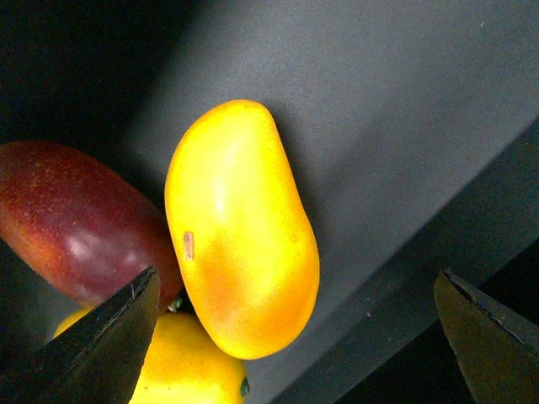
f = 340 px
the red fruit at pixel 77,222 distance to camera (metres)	0.14
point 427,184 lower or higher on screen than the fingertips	higher
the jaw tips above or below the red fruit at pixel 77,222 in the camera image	below
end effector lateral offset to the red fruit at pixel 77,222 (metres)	left: 0.09
